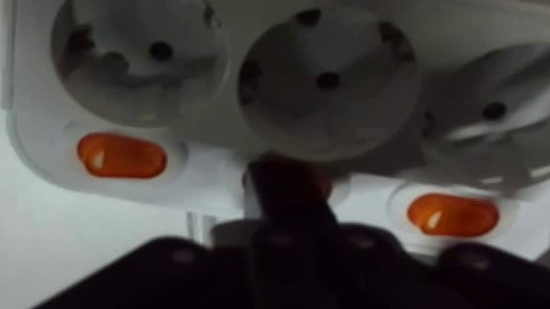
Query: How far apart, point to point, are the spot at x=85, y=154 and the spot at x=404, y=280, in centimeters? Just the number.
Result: 8.2
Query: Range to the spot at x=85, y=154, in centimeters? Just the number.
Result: 16.2
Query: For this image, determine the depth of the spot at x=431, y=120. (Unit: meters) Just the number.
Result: 0.168
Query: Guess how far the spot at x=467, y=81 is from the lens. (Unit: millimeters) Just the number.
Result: 163
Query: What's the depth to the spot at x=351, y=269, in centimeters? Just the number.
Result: 12.4
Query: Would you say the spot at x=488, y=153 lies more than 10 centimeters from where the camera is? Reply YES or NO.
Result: YES
